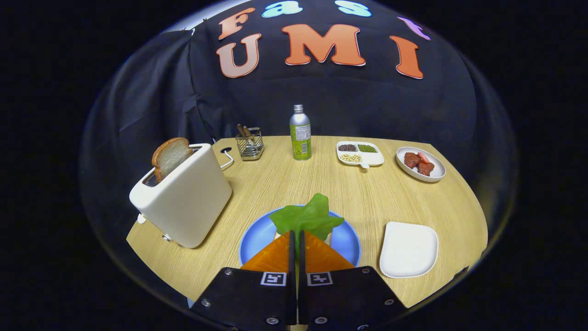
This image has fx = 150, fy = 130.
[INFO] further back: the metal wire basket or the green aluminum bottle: the metal wire basket
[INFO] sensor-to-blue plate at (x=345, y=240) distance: 23cm
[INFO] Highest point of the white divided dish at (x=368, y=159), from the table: 2cm
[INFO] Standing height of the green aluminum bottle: 19cm
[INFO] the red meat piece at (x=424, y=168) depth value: 37cm
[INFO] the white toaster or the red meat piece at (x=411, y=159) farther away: the red meat piece
